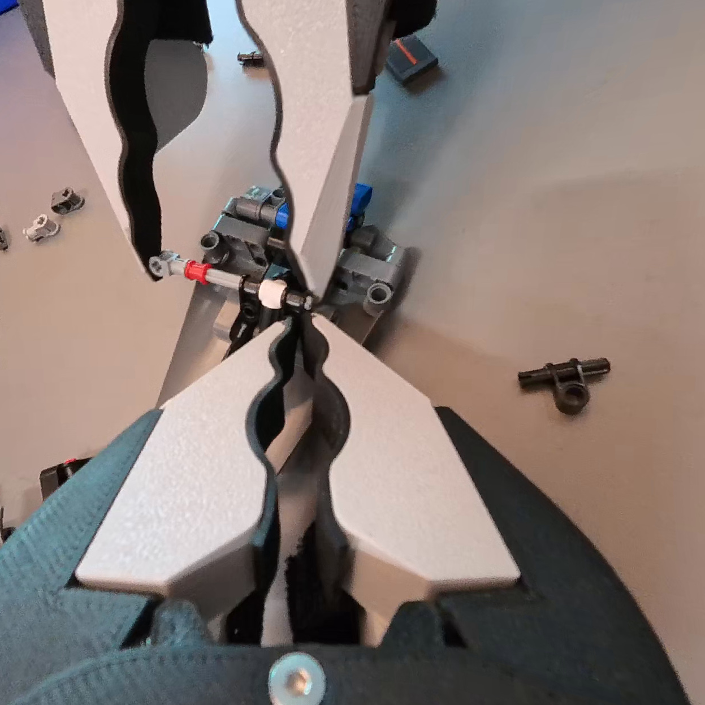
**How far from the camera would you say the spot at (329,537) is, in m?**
0.073 metres

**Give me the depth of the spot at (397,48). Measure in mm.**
200 millimetres

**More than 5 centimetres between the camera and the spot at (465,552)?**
yes

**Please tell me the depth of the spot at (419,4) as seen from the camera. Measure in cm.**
12.6 centimetres

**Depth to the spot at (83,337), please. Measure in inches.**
7.5 inches

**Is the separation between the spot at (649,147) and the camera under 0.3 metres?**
yes

